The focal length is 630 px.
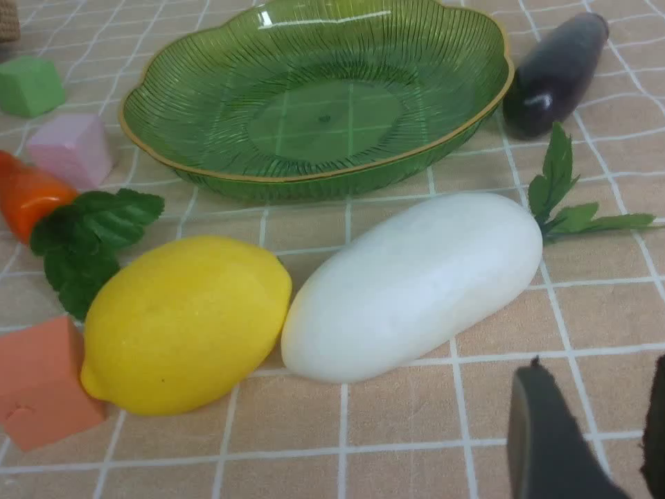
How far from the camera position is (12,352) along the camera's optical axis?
260 mm

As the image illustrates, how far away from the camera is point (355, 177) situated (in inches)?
13.16

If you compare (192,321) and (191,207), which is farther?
(191,207)

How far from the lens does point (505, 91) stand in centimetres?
35.0

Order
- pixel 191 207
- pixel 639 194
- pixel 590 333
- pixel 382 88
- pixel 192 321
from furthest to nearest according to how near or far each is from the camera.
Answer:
pixel 382 88 > pixel 191 207 > pixel 639 194 > pixel 590 333 > pixel 192 321

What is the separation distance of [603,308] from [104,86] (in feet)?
1.384

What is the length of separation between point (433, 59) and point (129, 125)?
0.214 m

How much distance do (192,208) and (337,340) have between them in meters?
0.173

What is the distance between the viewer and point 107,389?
0.242 metres

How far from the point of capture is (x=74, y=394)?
0.832ft

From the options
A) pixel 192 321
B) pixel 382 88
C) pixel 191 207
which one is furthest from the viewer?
pixel 382 88

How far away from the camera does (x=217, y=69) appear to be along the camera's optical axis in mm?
472

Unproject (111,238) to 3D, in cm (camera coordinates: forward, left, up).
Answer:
(33.3, 11.5, 0.6)

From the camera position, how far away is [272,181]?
0.325 metres

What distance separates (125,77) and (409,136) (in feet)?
0.857

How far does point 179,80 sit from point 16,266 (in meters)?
0.174

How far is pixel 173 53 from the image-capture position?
459 millimetres

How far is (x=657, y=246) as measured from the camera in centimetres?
30.0

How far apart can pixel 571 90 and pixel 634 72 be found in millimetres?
89

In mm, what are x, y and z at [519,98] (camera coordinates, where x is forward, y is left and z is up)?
(371, -111, 89)

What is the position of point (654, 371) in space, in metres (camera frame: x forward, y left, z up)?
(0.249, -0.130, -0.049)

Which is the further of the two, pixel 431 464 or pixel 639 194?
pixel 639 194

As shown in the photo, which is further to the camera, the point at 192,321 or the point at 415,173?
the point at 415,173
